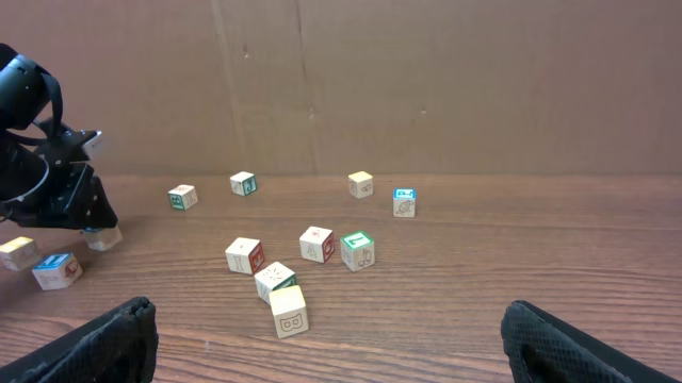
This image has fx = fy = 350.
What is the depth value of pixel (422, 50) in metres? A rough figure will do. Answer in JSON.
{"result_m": 0.53}
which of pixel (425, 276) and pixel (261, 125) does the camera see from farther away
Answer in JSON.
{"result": "pixel (261, 125)"}
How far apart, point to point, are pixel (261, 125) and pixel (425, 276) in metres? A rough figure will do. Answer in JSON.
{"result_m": 0.41}
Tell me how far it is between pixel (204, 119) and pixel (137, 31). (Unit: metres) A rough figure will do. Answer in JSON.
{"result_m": 0.18}
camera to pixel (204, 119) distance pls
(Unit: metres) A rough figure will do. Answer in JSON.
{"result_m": 0.65}
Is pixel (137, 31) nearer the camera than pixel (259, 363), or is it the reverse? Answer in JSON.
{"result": "pixel (259, 363)"}
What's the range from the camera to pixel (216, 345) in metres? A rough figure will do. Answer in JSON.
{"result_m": 0.31}
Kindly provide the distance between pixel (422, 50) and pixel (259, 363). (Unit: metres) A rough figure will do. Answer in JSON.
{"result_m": 0.47}
